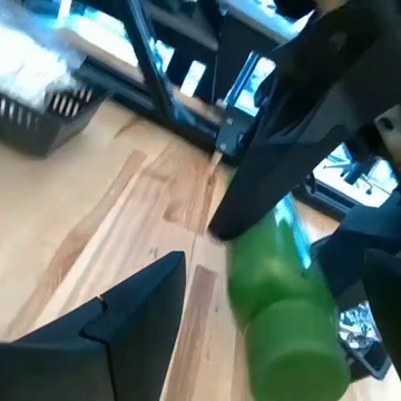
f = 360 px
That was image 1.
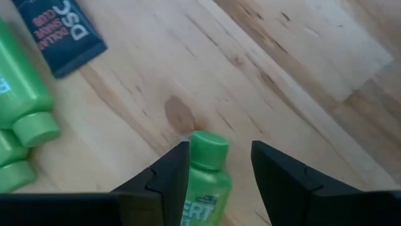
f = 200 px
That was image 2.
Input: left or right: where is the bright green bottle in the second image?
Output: left
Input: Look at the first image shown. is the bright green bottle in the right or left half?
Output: right
